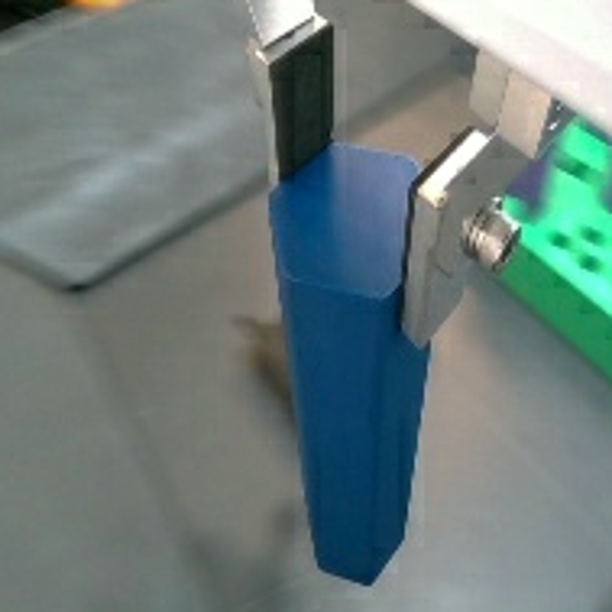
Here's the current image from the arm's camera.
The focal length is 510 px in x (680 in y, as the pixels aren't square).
Q: Estimate depth: the spot at (137, 406).
A: 474 millimetres.
Q: How far back from the lens is the spot at (170, 254)?
A: 589 millimetres.
Q: how far the spot at (522, 532) from the spot at (361, 234)
A: 316 millimetres.
Q: Does the spot at (361, 234) lie beyond 80 millimetres of the camera? Reply YES or NO.
A: YES.
